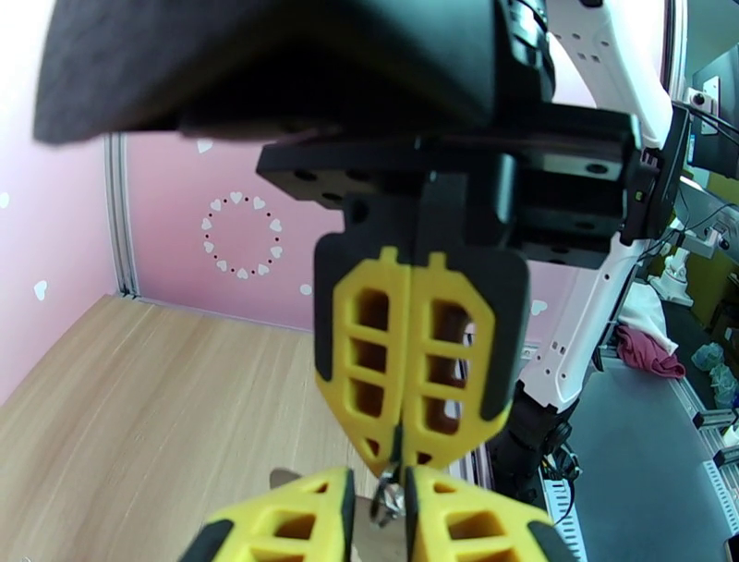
Point (x=127, y=299) closer than point (x=195, y=358)? Answer in JSON.
=> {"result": false}
Camera-to-point (x=240, y=308) range in centimetres? Round it. Answer in JSON.
=> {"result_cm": 75}
Do you think point (x=316, y=319) or point (x=153, y=204) is closer to the camera? Answer in JSON.
=> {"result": "point (x=316, y=319)"}
Give me the range from the camera to point (x=672, y=254). In centimetres, please. Round it. Answer in JSON.
=> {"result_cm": 101}
How far apart, point to point, are point (x=127, y=299) and point (x=154, y=225) in centimetres? Round it. Answer in JSON.
=> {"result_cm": 16}
